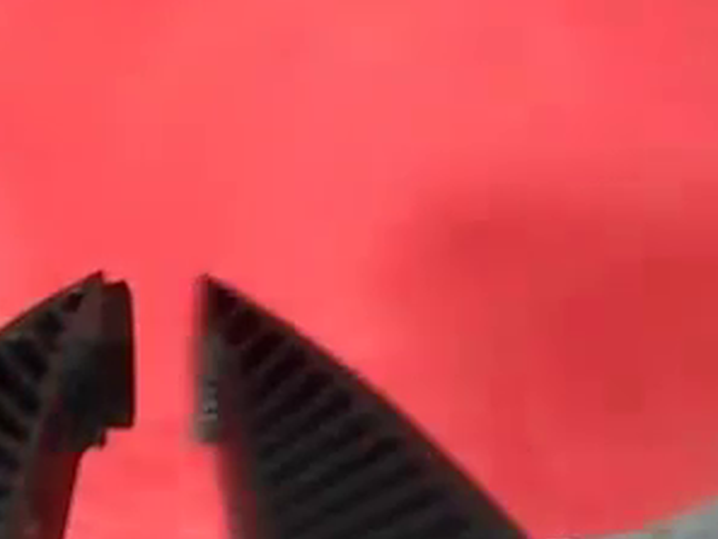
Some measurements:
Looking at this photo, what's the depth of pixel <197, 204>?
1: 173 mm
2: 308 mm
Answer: 1: 173 mm
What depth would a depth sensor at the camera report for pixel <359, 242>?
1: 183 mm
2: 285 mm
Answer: 1: 183 mm
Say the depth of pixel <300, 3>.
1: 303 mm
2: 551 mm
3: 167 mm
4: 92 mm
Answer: 3: 167 mm
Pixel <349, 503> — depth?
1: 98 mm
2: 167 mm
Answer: 1: 98 mm
